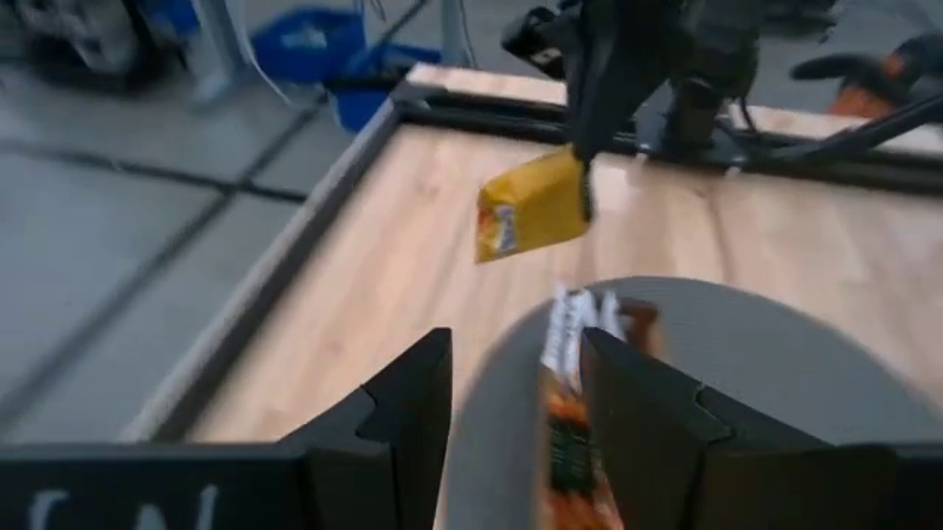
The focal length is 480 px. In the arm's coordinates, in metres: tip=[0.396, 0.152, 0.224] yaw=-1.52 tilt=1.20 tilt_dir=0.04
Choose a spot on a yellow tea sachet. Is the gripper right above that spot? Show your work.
Yellow tea sachet: at (532, 206)
Spot straight below the gripper: below the picture
Offset right in the picture: about 0.020 m
Offset up in the picture: about 0.140 m
Picture right, in the arm's axes = (cos(yaw), sin(yaw)) = (cos(-1.52), sin(-1.52)) = (0.051, -0.999)
Picture up, in the arm's axes = (-sin(yaw), cos(yaw)) = (0.999, 0.051)
Move = offset right * picture right + offset up * picture up = 0.020 * (0.051, -0.999) + 0.140 * (0.999, 0.051) = (0.141, -0.013) m
Goal = tip + move = (0.396, 0.152) + (0.141, -0.013) = (0.537, 0.139) m
Length of the move = sqrt(0.141^2 + (-0.013)^2) = 0.142 m
Lined up (within 0.02 m)? 0.142 >= 0.02, so no
